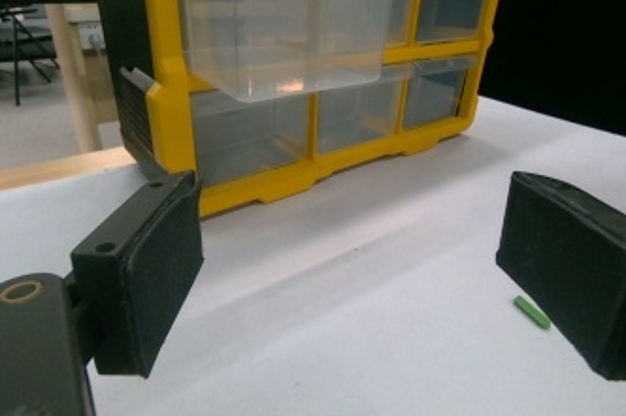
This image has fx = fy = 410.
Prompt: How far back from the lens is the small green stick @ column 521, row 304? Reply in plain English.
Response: Its depth is about 10.6 inches.

